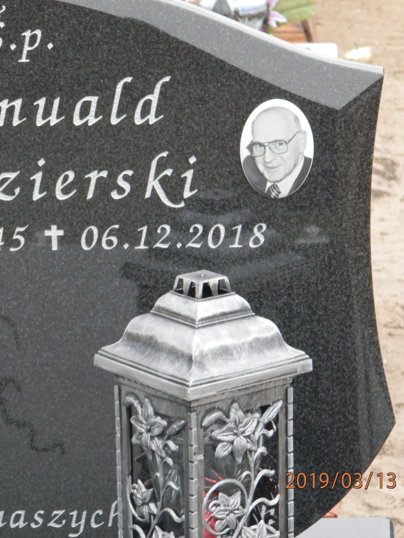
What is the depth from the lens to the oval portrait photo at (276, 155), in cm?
330.0
